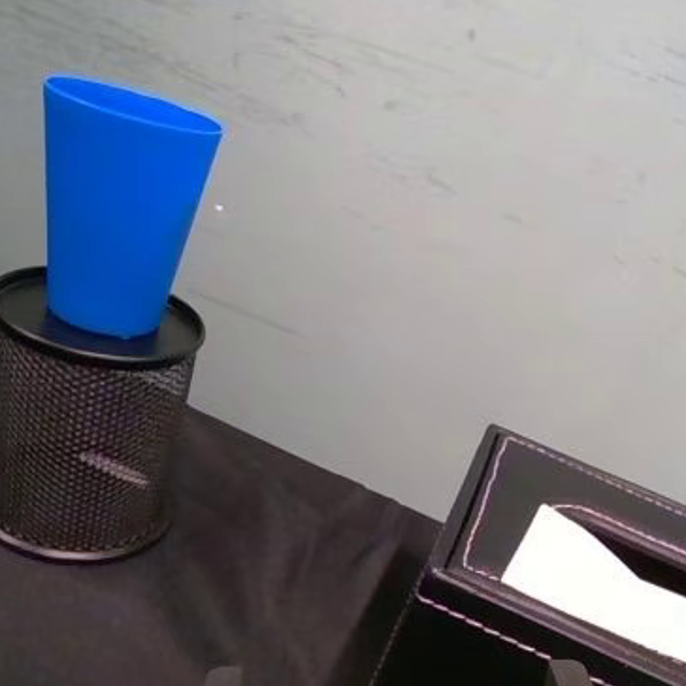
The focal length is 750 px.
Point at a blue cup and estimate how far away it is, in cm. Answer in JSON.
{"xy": [129, 153], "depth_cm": 24.2}
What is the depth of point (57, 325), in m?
0.28
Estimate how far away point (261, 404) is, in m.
0.79
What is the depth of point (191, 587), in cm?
31.8
